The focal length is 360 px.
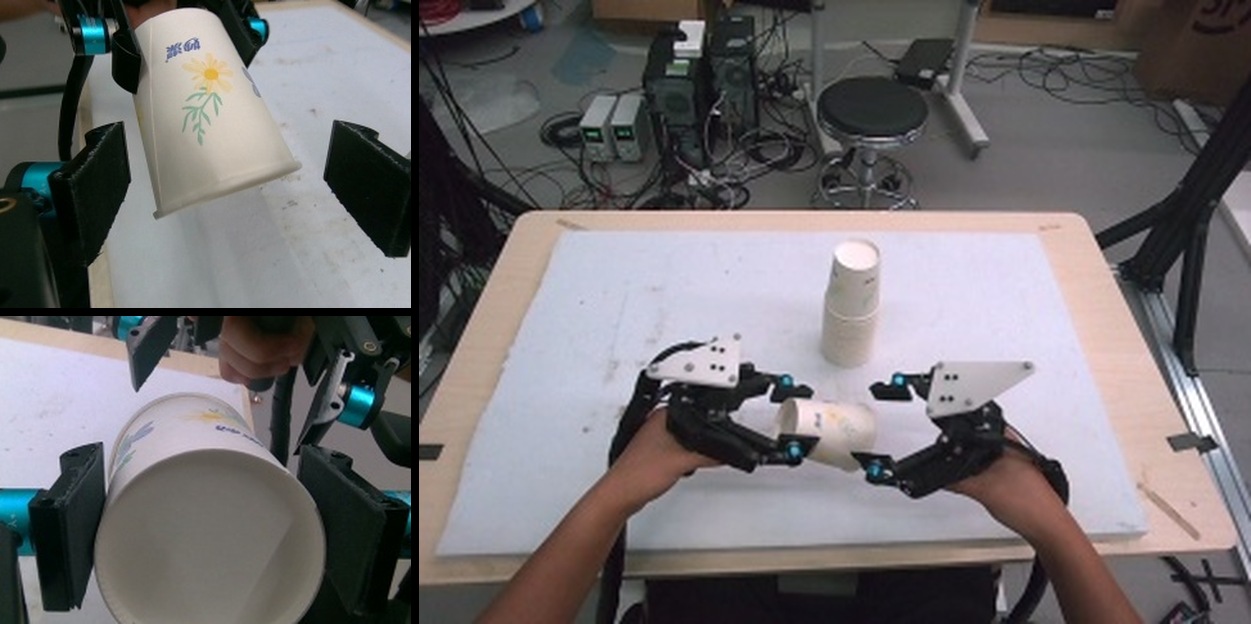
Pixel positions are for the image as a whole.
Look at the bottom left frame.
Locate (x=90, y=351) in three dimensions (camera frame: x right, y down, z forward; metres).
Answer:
(-0.168, -0.172, 0.506)

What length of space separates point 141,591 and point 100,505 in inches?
0.98

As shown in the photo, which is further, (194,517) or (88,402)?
(88,402)

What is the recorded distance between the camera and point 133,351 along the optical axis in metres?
0.14

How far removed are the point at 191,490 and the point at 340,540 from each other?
0.04 metres

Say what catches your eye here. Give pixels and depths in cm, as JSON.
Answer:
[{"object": "cup", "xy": [207, 548], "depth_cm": 8.3}]

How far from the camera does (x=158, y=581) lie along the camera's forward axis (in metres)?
0.08

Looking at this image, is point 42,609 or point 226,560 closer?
point 226,560

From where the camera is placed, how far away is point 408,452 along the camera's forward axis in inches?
14.22

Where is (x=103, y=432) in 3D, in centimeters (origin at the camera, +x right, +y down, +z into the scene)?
(-10.2, -3.7, 35.0)

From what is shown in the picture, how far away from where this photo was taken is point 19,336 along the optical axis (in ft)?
1.62

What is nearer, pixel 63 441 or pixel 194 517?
pixel 194 517

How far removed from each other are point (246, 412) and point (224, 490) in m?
0.38

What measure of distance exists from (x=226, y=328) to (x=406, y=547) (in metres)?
0.17

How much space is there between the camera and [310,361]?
19.6 centimetres

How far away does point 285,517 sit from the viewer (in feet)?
0.27

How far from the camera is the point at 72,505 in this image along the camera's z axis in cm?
7.4

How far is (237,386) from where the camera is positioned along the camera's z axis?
1.639 feet
